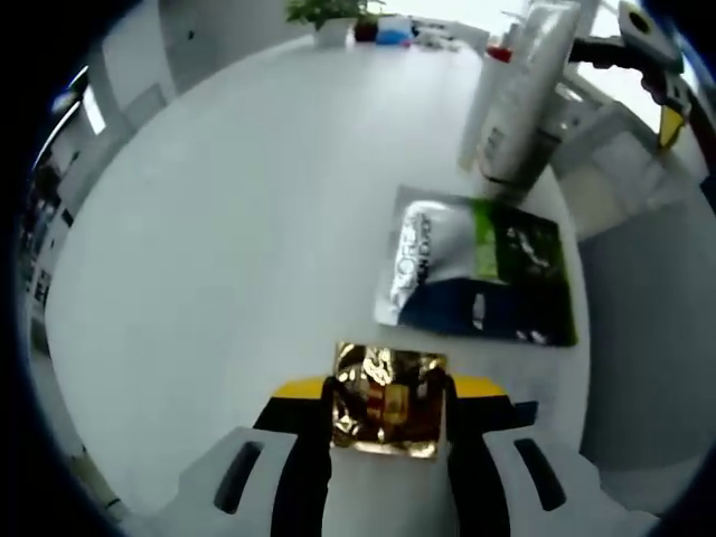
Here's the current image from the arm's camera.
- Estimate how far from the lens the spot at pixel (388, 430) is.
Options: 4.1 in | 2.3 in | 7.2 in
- 4.1 in
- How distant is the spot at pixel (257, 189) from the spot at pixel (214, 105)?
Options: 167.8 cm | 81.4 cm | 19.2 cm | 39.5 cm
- 39.5 cm
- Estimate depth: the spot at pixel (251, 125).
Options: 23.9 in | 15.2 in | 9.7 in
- 9.7 in
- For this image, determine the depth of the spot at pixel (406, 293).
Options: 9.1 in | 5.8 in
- 5.8 in
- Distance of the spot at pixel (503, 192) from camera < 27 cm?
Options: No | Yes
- Yes
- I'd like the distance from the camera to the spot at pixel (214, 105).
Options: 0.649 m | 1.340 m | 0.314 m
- 0.314 m
